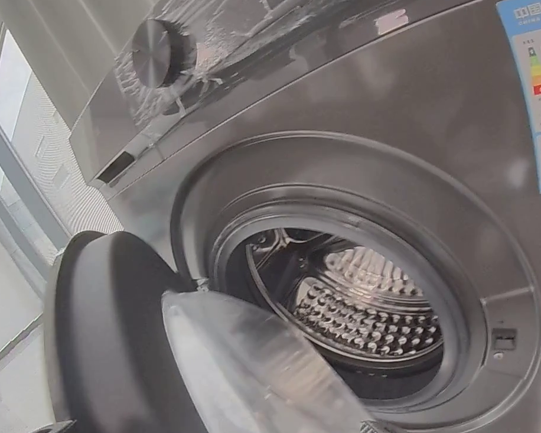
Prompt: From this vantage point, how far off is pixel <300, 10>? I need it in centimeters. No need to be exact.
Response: Estimated at 18 centimeters.

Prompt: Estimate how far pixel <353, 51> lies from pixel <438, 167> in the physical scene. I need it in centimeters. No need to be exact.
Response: My estimate is 9 centimeters.

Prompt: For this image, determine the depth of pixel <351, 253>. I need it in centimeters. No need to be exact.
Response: Roughly 66 centimeters.

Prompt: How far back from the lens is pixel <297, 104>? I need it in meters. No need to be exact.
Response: Around 0.22 meters.

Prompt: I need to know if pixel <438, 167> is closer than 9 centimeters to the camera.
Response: No

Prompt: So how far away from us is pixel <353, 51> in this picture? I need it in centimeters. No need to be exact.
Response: Its depth is about 18 centimeters.

